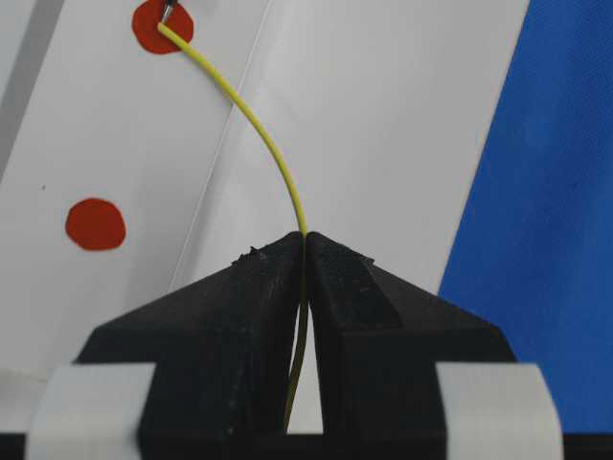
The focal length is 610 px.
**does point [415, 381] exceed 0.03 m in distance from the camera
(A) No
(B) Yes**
B

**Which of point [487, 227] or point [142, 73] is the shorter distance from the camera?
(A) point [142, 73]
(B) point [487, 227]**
A

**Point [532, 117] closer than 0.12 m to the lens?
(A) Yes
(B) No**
B

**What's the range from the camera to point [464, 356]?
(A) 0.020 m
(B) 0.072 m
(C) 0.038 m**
B

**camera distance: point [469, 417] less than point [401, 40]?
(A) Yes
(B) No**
A

